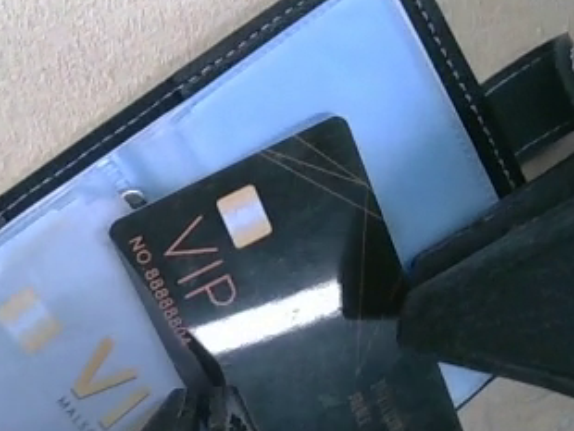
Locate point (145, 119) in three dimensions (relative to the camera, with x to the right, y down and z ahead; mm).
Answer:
(-28, -19, 144)

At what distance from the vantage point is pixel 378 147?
0.157 m

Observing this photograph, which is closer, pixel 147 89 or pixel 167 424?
pixel 167 424

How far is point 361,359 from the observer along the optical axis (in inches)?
5.94

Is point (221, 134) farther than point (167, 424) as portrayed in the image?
Yes

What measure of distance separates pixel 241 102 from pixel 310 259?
34 millimetres

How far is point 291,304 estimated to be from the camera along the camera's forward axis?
0.475ft

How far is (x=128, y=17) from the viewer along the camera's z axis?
5.67 inches

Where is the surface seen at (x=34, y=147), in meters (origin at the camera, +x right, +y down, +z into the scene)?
(-0.050, -0.013, 0.140)

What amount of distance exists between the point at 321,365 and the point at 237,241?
0.032 meters

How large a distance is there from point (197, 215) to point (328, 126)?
0.033 m

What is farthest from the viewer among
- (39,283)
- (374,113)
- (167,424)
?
(374,113)

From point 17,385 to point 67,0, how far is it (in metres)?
0.075

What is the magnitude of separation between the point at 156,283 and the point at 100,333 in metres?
0.015

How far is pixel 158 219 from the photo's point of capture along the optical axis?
13.7 cm

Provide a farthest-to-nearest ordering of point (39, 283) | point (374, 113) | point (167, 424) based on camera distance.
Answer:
point (374, 113) > point (39, 283) > point (167, 424)

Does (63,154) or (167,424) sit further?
(63,154)

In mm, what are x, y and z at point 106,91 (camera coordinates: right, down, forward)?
(-36, -24, 144)

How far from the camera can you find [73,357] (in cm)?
13.6

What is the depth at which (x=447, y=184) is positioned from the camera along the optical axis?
16.3 centimetres

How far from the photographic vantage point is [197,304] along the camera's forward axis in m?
0.140

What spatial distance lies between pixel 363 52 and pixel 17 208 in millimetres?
76

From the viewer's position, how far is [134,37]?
14.5cm
